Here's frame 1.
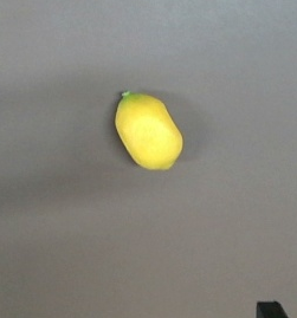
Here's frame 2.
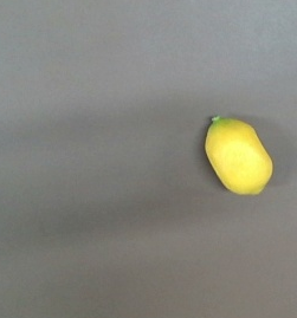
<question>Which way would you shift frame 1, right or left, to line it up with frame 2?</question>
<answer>right</answer>
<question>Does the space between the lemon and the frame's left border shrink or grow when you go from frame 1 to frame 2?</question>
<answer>grow</answer>
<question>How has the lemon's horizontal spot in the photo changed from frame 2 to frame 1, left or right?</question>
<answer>left</answer>
